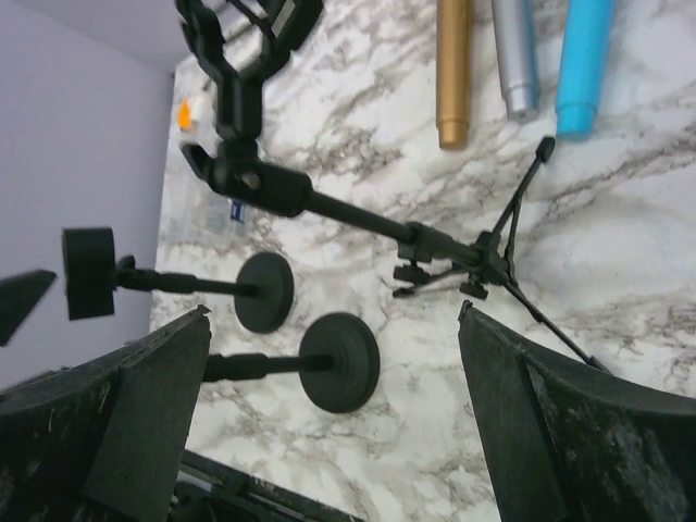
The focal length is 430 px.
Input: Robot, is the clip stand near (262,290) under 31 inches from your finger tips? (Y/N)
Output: Y
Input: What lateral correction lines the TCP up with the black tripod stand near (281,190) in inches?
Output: Left: 0.8 inches
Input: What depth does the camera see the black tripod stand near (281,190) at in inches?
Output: Around 6.5 inches
